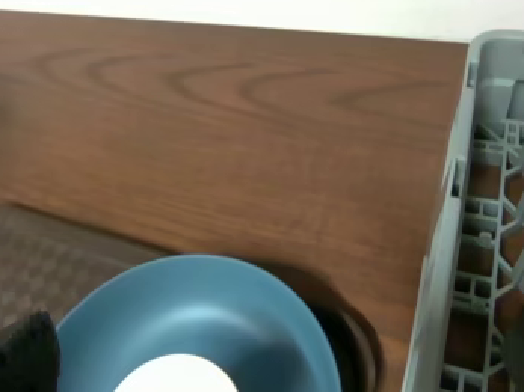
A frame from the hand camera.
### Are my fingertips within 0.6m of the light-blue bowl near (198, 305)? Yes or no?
Yes

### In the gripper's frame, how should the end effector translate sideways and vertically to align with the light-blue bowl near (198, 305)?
Left by 0.057m / down by 0.161m

